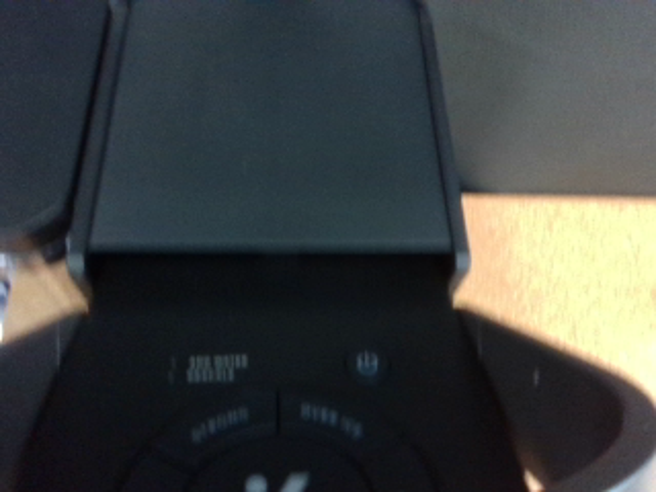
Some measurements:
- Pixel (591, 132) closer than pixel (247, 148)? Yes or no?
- no
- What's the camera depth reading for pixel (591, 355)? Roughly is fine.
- approx. 503 mm
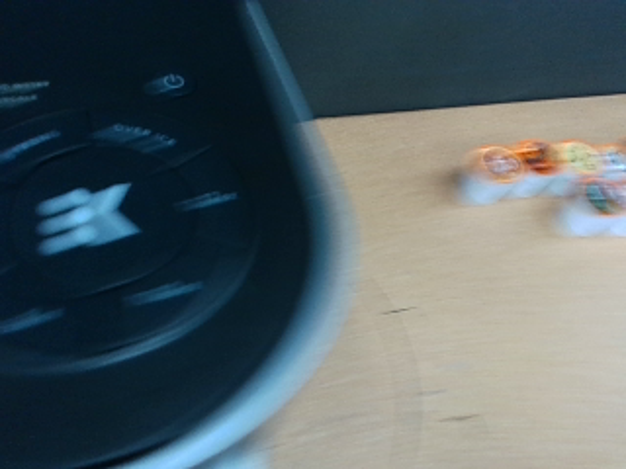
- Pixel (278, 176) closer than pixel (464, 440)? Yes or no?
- yes
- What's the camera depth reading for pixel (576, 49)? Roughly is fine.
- approx. 639 mm
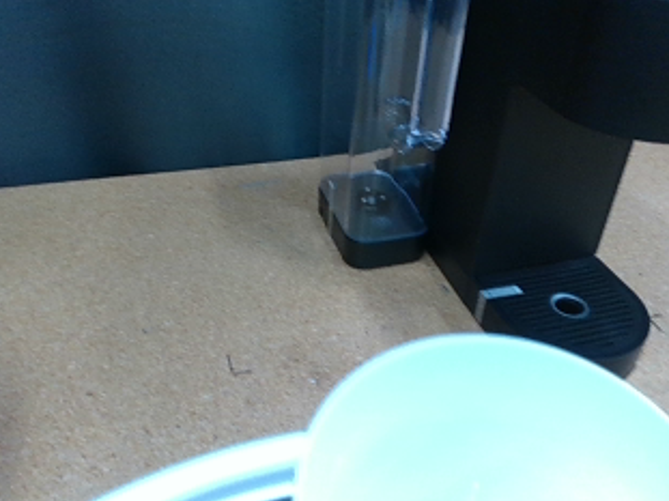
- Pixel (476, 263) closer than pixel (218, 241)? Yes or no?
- yes
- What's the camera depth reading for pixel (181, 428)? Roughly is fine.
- approx. 433 mm
